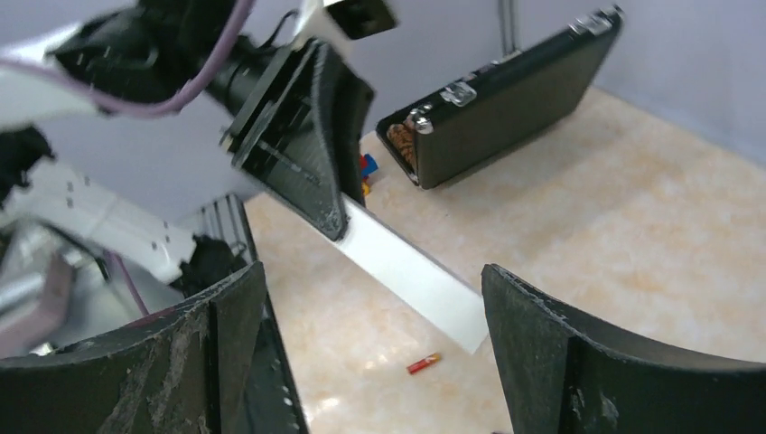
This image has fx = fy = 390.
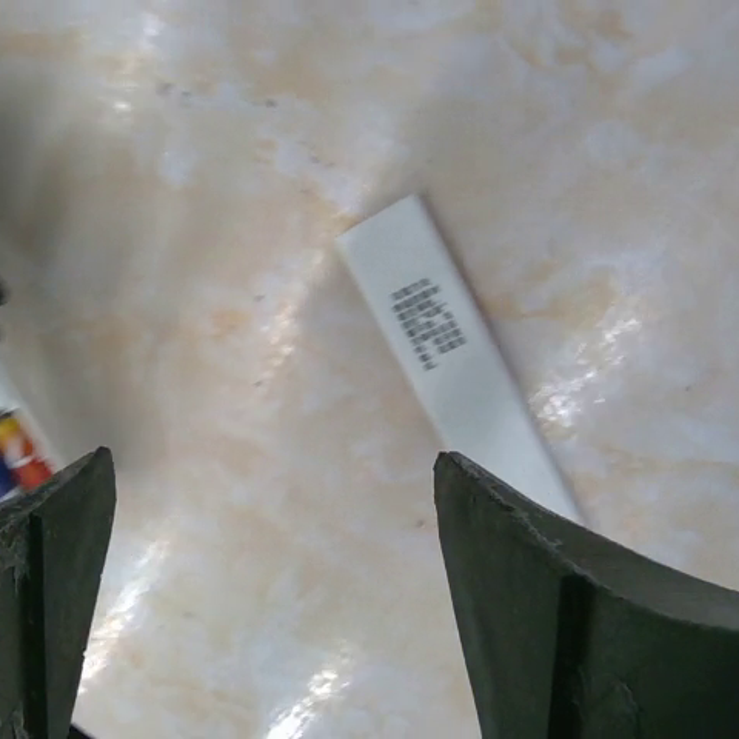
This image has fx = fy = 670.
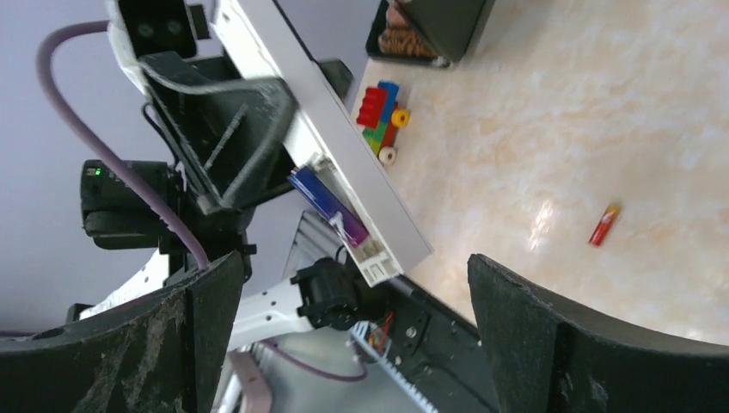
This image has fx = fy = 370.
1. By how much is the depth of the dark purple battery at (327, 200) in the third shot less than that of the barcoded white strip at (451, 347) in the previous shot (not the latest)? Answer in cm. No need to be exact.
5 cm
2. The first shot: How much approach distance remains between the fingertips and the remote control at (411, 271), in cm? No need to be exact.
approximately 4 cm
